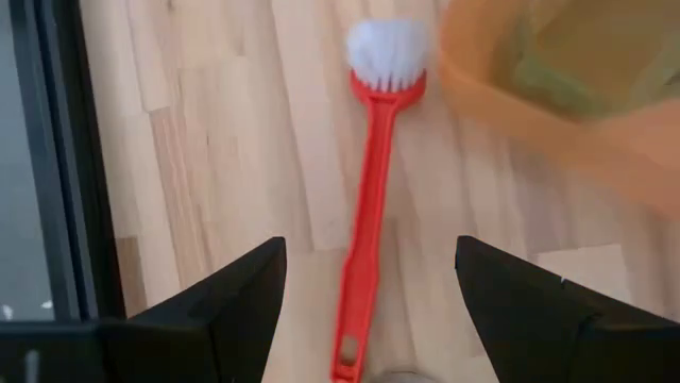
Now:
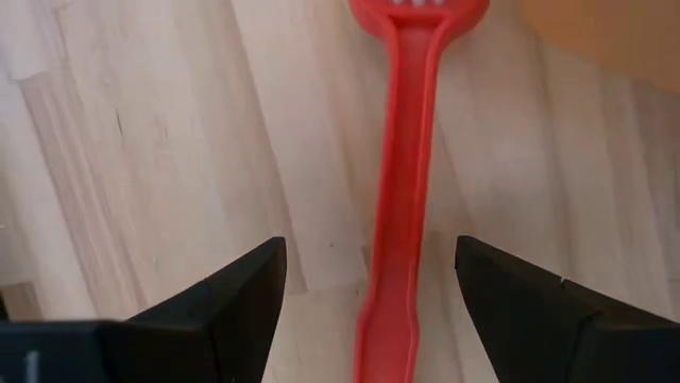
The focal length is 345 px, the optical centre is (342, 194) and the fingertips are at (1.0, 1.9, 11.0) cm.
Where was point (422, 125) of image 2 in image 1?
[383, 154]
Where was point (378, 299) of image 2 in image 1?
[355, 253]
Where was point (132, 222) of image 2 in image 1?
[208, 200]
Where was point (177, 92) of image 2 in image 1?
[246, 124]
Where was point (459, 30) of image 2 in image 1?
[404, 106]
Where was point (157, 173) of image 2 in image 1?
[228, 171]
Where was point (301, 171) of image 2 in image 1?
[316, 176]
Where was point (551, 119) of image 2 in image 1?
[463, 160]
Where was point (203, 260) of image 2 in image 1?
[251, 225]
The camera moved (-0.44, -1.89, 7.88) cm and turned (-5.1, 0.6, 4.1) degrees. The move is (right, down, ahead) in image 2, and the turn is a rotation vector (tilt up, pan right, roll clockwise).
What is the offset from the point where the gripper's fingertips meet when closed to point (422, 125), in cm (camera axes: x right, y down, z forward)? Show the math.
Same point in image 1: (383, 154)
Lens distortion: small
Corrected for the turn = (383, 154) rotated by (5.1, -0.6, -4.1) degrees = (376, 120)
Shift in x = 376 - 422 = -46 px
Pixels from centre = 376 - 342 = 34 px
Depth = (focal length × move right - pixels from centre × move ahead) / shift = (345 × (-0.44) - 34 × 7.88) / (-46) = (-151.8 - 267.92) / (-46) = -419.72 / (-46) = 9.1 cm
Right of the camera = (x - centre x) × depth / focal length = (422 - 342) × 9.1 / 345 = 2.1 cm
Down from the camera = (y - centre y) × depth / focal length = (125 - 194) × 9.1 / 345 = -1.8 cm
From the fingertips = (right, down, depth) - fingertips = (2.1, -1.8, 9.1) - (1.0, 1.9, 11.0) = (1.1, -3.7, -1.9) cm
Would closing now pinch that exact spot? no
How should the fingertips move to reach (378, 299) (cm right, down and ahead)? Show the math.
Same point in image 1: (355, 253)
Lens distortion: small
Corrected for the turn = (355, 253) rotated by (5.1, -0.6, -4.1) degrees = (354, 221)
Shift in y = 221 - 299 = -78 px
Pixels from centre = 221 - 194 = 27 px
Depth = (focal length × move down - pixels from centre × move ahead) / shift = (345 × (-1.89) - 27 × 7.88) / (-78) = (-652.05 - 212.76) / (-78) = -864.81 / (-78) = 11.1 cm
Right of the camera = (x - centre x) × depth / focal length = (378 - 342) × 11.1 / 345 = 1.2 cm
Down from the camera = (y - centre y) × depth / focal length = (299 - 194) × 11.1 / 345 = 3.4 cm
From the fingertips = (right, down, depth) - fingertips = (1.2, 3.4, 11.1) - (1.0, 1.9, 11.0) = (0.2, 1.5, 0.1) cm
Would closing now pinch that exact spot? maybe
